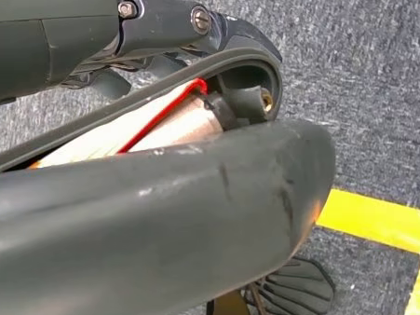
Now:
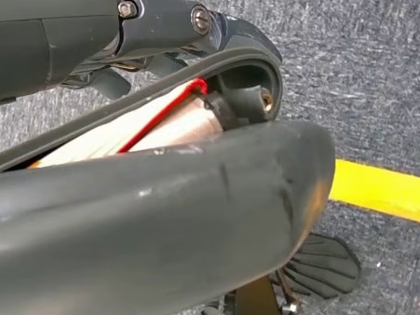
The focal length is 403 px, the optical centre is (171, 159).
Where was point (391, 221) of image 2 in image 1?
[364, 244]
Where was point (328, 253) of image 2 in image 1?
[304, 275]
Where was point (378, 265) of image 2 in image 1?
[352, 287]
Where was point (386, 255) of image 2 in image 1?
[360, 278]
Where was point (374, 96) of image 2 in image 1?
[347, 124]
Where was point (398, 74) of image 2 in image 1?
[369, 103]
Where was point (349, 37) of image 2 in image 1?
[324, 67]
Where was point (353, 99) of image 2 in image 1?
[327, 126]
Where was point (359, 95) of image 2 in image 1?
[333, 122]
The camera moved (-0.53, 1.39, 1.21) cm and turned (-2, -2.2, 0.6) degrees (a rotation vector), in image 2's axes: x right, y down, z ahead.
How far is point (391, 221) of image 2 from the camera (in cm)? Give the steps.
In image 1: (364, 244)
Lens distortion: small
Without the rotation = (364, 244) rotated by (2, 2.2, -0.6) degrees = (383, 229)
Parallax in x = 383 − 391 = -8 px, too small to triangulate
Depth by eye ≈ 55.5 cm
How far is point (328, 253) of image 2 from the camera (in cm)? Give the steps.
In image 1: (304, 275)
Lens distortion: small
Without the rotation = (304, 275) rotated by (2, 2.2, -0.6) degrees = (321, 260)
Parallax in x = 321 − 328 = -7 px, too small to triangulate
Depth by eye ≈ 59.3 cm
